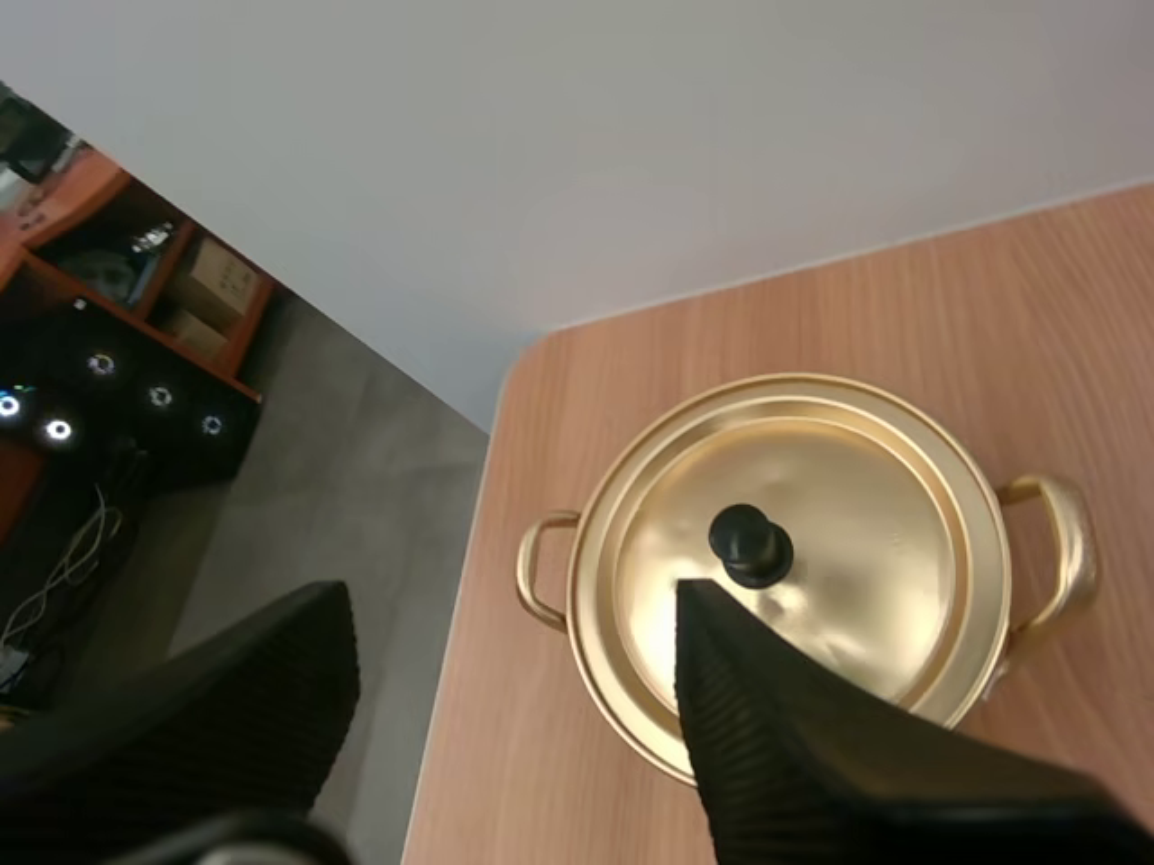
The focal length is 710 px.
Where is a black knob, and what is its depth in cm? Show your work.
Position in the image: (749, 546)
Opposite edges: (718, 514), (783, 579)
Apparent span = sqrt((783 - 718)**2 + (579 - 514)**2) = 92 px
Actual span ~ 3.4 cm
Depth = focal length * actual span / apparent span = 710 * 3.4 / 92 = 26.2 cm
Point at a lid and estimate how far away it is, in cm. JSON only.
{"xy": [848, 525], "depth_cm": 25.8}
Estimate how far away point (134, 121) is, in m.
0.378
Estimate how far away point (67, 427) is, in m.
1.947
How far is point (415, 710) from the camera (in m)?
1.306
